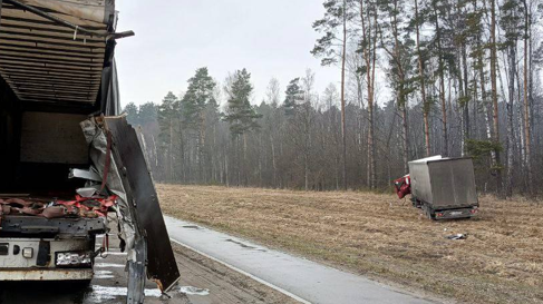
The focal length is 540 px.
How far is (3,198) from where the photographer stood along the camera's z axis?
656cm

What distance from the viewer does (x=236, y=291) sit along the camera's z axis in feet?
24.5

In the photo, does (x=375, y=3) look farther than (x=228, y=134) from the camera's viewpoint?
No

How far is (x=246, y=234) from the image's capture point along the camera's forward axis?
1529cm

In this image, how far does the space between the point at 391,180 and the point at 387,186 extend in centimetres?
85

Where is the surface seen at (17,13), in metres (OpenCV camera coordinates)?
(-2.83, -1.54, 5.86)

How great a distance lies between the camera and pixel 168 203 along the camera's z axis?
99.1ft

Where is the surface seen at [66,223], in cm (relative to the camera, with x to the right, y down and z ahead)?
(-202, 70, 519)

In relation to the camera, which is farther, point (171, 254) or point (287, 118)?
point (287, 118)

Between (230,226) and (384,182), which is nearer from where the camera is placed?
(230,226)

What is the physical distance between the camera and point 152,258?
5915mm

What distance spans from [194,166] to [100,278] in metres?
68.9

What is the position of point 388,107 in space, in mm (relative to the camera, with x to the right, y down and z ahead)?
(11253, -4300, 52822)

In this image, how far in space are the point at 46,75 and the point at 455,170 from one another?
44.1ft

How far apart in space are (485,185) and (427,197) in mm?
12671

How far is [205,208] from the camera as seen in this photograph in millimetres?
25767

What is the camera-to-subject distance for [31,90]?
9.51 meters

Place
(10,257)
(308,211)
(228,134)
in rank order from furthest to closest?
(228,134) → (308,211) → (10,257)

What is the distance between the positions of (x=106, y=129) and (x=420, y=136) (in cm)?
4634

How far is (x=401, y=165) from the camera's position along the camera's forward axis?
39.2 meters

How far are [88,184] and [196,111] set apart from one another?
63892mm

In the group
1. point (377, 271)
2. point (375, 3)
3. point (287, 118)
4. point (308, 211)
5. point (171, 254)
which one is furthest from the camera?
point (287, 118)

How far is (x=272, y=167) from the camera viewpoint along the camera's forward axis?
2303 inches
